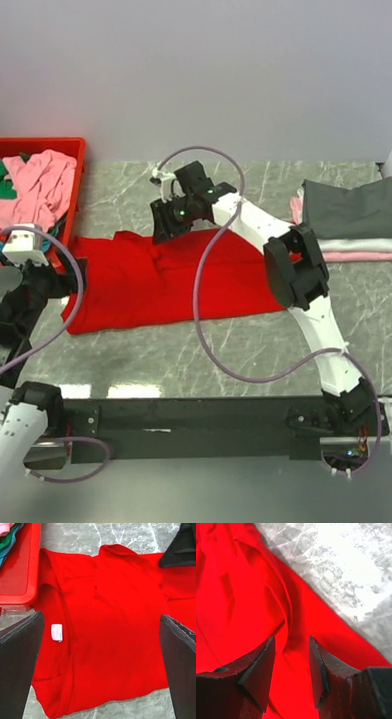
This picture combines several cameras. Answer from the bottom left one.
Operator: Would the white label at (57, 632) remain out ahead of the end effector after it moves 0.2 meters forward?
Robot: No.
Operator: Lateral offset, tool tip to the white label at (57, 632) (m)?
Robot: 0.079 meters left.
